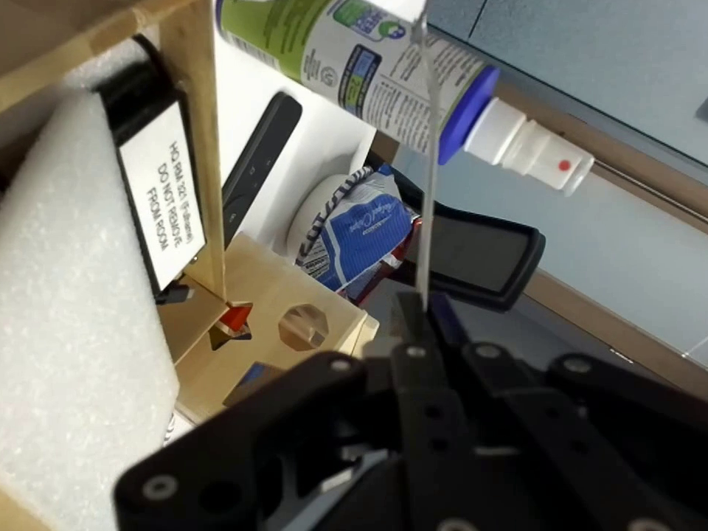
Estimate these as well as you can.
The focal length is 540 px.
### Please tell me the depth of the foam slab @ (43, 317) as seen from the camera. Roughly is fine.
about 169 mm

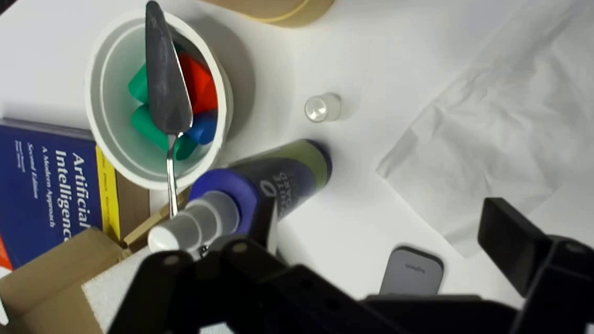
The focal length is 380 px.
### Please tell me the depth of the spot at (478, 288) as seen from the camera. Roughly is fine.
about 320 mm

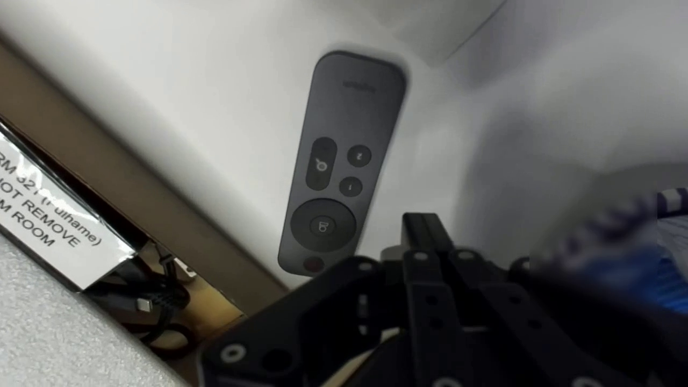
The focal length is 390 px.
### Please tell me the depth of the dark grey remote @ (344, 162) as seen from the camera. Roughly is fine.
about 218 mm

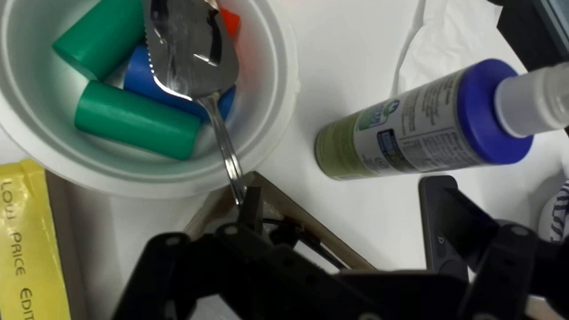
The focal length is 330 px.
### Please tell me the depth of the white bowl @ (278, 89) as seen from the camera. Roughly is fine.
about 197 mm

